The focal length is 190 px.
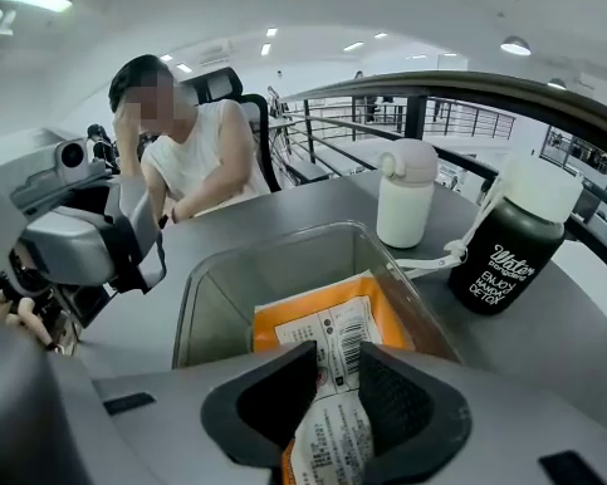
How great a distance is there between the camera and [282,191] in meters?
0.449

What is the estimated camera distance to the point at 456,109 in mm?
3125

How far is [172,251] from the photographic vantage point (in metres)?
0.341

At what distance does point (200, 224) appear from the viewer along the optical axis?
0.404 metres

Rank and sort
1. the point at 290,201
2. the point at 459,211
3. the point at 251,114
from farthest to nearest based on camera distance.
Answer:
the point at 251,114
the point at 290,201
the point at 459,211

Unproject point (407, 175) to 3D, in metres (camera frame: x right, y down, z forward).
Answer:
(0.104, -0.071, 0.172)

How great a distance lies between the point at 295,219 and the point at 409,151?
0.226m

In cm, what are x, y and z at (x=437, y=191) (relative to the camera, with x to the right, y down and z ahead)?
(28.9, -11.8, 34.7)

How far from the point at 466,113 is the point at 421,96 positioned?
16.813ft

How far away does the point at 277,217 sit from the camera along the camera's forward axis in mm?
364

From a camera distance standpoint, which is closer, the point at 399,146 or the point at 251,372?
the point at 251,372

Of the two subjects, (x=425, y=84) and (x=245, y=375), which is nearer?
(x=245, y=375)

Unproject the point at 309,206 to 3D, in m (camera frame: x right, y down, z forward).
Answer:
(0.012, -0.071, 0.376)

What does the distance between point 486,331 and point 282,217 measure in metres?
0.353

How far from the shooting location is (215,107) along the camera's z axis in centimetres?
58.0

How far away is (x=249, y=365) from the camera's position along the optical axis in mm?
71

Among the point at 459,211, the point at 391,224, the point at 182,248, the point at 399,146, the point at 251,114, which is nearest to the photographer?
the point at 399,146

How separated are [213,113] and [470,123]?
5.661m

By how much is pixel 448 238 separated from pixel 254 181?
0.608 meters

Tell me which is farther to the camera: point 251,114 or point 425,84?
point 251,114

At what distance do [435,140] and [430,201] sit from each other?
502.8cm

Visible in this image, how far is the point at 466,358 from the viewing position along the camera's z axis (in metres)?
0.120

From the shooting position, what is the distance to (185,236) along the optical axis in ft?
1.223
